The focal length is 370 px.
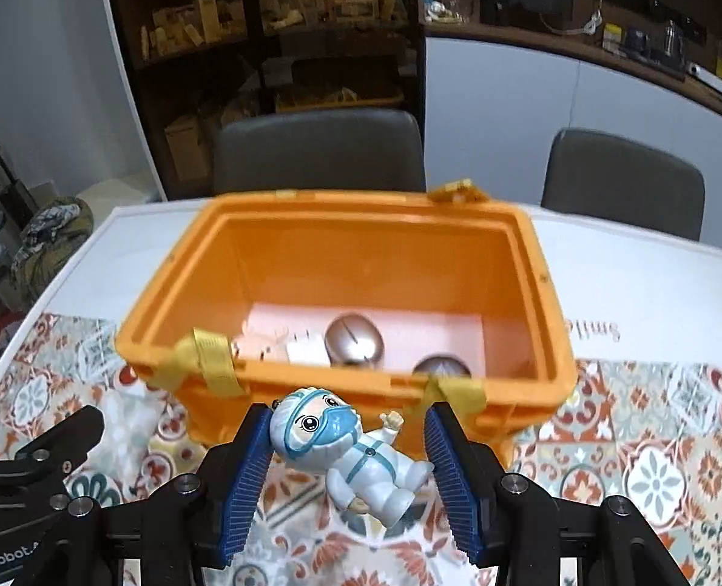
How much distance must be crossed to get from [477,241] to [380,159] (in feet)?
1.165

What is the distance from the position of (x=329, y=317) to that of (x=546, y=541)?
1.168 feet

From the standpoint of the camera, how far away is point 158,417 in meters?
0.330

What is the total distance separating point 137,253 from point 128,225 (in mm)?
121

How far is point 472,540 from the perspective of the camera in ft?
0.201

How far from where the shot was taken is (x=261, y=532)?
25.3 cm

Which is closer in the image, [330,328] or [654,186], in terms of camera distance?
[330,328]

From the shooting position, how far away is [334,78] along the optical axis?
1.154 metres

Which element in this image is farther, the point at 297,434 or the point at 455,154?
the point at 455,154

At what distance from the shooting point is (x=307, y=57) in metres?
1.201

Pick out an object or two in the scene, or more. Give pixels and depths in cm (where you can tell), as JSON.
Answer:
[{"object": "orange crate", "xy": [344, 386]}, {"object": "yellow strap", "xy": [210, 364], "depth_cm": 19.4}, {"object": "pink sheet", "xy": [423, 328], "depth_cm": 38.3}]

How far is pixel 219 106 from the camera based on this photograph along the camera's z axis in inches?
42.18

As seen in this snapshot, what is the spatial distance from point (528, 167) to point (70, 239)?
149.0 cm

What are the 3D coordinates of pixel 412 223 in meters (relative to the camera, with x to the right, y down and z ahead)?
(0.044, -0.060, 0.319)

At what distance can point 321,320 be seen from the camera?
0.398 m

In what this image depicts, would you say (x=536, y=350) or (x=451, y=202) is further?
(x=451, y=202)

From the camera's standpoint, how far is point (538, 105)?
2.577ft

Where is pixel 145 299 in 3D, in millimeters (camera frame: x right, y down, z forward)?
(-159, 3, 245)
